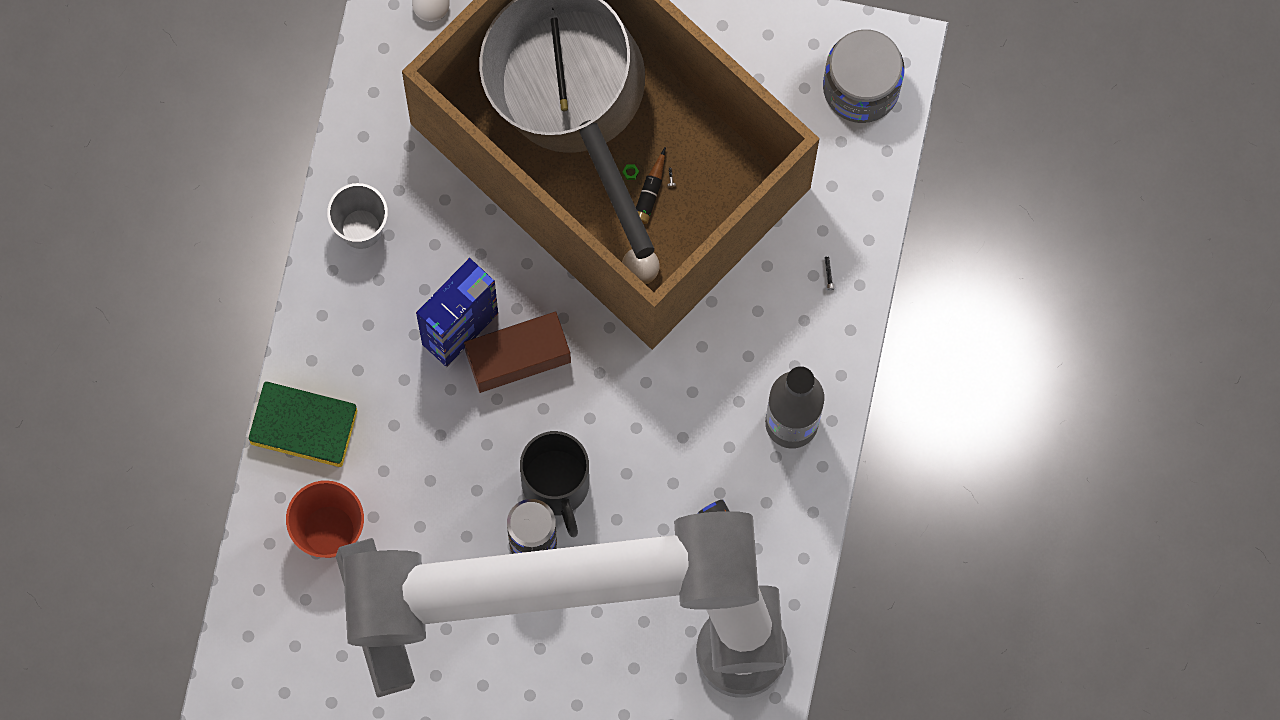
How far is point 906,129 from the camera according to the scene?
5.076 metres

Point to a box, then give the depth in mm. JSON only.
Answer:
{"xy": [457, 312], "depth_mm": 4856}

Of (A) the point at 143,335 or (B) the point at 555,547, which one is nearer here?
(B) the point at 555,547

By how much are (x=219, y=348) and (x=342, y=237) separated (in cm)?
83.8

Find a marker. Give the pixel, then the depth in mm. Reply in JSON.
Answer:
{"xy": [650, 189], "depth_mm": 5037}

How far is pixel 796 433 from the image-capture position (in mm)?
4912

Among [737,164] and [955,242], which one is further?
[955,242]

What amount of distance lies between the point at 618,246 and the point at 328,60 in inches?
36.73

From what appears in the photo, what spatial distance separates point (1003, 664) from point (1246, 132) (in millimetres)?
775

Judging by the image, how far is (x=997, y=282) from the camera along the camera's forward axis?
228.08 inches

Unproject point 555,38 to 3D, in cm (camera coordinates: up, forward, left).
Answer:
(35.8, 497.1, 9.4)

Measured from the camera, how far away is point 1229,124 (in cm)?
584.0

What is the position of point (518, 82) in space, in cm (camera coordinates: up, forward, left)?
(31.1, 500.7, 13.6)

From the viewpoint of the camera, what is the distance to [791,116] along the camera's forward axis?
4.850m

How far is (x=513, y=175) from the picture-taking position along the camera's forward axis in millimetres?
4834

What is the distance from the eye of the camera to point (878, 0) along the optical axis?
5.872 m

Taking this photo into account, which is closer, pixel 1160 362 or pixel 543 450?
pixel 543 450

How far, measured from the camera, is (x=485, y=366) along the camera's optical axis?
16.273ft

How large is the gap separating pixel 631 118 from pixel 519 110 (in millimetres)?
129
